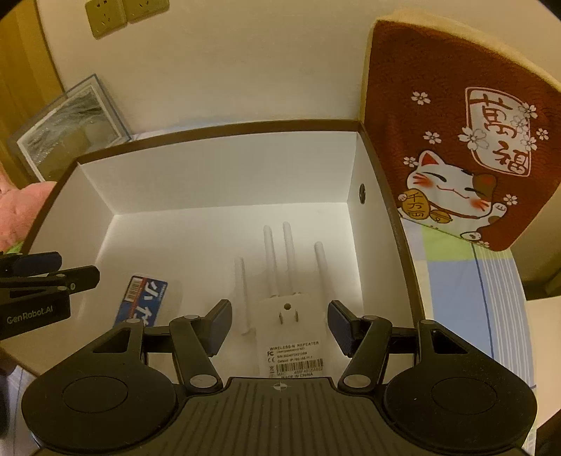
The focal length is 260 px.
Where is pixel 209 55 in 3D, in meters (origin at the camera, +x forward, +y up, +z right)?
(0.349, 0.315, -0.118)

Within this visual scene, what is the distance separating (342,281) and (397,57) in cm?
22.0

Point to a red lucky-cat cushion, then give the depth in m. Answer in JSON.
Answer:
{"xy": [466, 147], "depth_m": 0.192}

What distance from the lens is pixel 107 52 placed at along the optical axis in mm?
315

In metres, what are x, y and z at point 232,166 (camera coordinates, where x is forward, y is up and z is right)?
(0.271, 0.082, -0.050)

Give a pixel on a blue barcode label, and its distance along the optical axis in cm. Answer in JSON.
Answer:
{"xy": [141, 301], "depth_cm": 22.8}

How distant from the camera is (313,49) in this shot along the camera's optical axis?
0.34m

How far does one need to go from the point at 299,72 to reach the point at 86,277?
419 mm

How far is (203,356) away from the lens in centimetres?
6.9

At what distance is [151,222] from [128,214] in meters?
0.05

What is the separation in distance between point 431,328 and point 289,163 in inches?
8.86

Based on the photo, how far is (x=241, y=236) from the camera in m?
0.30

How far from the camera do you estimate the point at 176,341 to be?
2.98 inches

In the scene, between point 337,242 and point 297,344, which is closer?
point 297,344

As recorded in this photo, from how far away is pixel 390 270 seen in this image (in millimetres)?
170

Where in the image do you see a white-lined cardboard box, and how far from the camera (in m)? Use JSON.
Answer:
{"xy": [217, 135], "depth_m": 0.238}

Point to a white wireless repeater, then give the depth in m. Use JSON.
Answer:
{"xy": [290, 336], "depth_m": 0.201}

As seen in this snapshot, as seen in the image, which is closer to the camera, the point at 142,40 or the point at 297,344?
the point at 297,344

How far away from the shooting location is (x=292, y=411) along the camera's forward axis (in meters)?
0.05

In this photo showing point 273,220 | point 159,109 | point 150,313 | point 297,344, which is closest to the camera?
point 297,344

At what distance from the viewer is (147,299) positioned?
229mm
